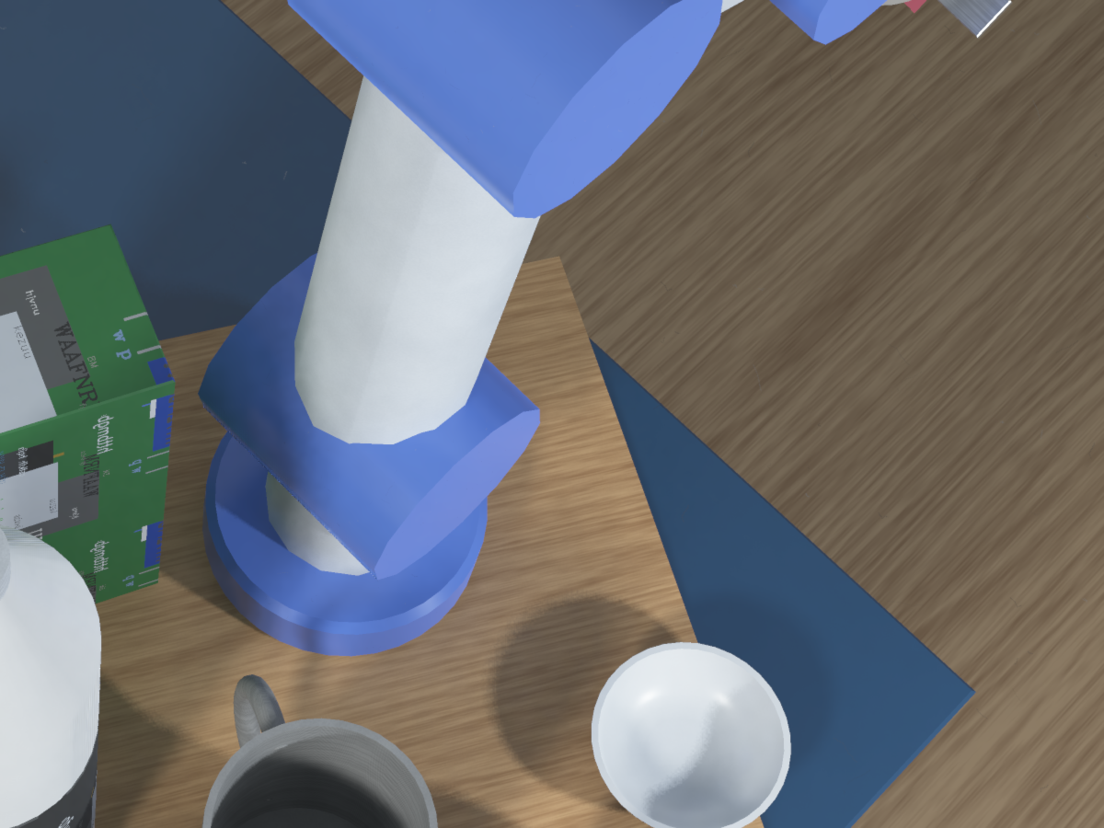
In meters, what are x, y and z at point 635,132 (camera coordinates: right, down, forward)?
(0.027, -0.091, 0.858)

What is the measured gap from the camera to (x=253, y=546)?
1134mm

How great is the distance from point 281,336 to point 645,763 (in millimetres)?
265

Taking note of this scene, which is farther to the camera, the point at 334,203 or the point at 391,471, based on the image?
the point at 391,471

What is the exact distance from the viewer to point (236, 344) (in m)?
1.036

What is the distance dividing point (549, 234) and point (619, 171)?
84mm

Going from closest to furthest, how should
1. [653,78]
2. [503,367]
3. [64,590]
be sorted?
[653,78], [64,590], [503,367]

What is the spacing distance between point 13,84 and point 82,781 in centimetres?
41.7

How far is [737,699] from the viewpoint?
1.166 meters

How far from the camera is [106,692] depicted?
1.132 m

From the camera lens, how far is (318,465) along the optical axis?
1.031 metres

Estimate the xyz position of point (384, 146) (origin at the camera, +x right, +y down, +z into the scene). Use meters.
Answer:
(-0.055, -0.087, 0.864)

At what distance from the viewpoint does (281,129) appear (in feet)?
4.160

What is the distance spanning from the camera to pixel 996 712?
77.58 inches

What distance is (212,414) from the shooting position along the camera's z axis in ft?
3.523

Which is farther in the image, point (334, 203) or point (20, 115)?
point (20, 115)

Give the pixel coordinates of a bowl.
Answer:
(690, 738)

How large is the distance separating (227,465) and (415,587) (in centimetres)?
9.8
